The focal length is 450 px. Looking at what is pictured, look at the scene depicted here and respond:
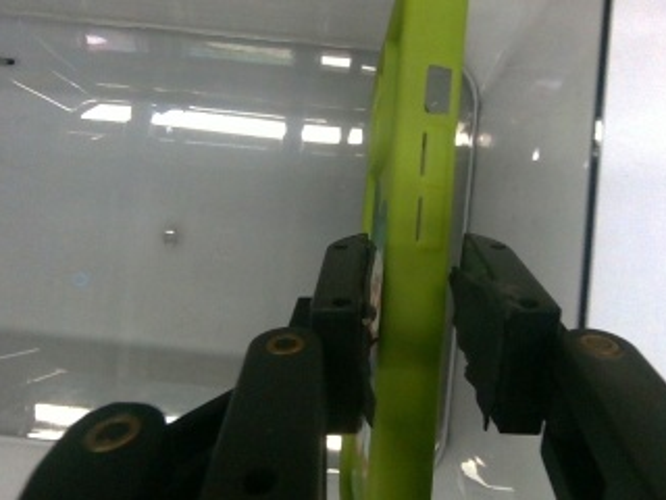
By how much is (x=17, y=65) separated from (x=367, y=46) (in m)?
0.140

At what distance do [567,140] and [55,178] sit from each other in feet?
0.664

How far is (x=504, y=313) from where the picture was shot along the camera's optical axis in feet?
0.234

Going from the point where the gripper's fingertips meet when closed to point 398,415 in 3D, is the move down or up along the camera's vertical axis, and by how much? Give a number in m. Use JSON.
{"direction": "down", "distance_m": 0.026}

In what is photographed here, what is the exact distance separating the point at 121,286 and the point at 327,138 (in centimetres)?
9.9

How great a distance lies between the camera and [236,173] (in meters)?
0.181

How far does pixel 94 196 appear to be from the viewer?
0.607 feet

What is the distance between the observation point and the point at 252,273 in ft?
0.587

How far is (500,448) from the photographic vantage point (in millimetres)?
167

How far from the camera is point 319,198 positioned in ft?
0.584

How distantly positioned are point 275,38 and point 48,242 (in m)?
0.120

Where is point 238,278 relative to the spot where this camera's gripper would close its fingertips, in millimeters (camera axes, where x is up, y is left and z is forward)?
(-5, 54, 68)

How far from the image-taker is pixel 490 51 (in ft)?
0.574

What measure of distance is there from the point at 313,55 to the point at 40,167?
4.59 inches

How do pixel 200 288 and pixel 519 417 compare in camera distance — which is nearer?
pixel 519 417

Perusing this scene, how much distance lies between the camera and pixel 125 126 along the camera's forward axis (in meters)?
0.185

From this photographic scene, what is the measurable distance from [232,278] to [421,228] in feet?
0.367

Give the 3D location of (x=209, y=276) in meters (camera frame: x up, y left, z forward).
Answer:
(-0.010, 0.048, 0.180)

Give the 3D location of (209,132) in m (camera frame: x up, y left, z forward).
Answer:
(0.046, 0.048, 0.183)

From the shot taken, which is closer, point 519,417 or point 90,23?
point 519,417

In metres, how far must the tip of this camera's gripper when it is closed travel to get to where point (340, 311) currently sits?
0.040

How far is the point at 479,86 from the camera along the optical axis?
174 millimetres

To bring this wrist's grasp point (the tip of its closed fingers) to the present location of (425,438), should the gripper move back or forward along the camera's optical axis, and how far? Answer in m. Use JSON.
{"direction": "back", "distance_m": 0.023}

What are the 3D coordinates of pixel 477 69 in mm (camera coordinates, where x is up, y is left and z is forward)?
(72, -57, 175)
